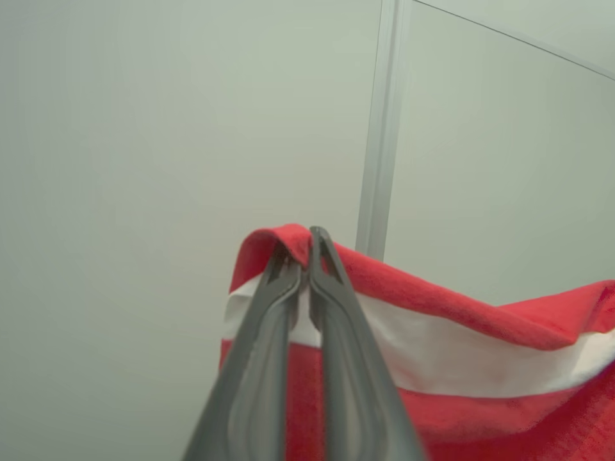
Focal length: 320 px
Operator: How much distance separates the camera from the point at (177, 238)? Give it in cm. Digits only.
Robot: 44.4
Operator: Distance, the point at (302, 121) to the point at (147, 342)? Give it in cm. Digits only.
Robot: 40.4
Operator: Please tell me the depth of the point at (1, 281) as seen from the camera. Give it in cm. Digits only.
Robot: 37.5
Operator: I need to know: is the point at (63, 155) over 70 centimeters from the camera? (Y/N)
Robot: N.
